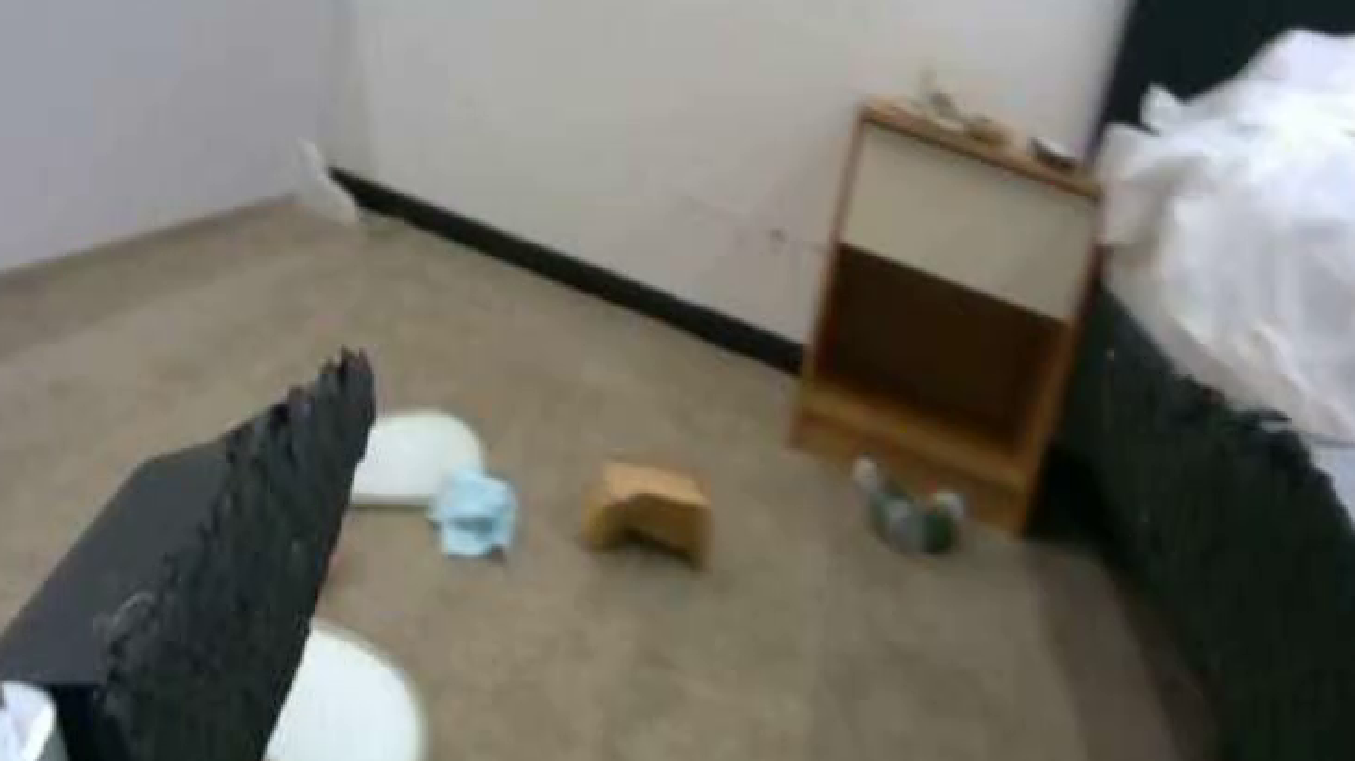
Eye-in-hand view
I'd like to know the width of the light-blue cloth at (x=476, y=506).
3.8 inches
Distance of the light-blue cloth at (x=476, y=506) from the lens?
41.3 inches
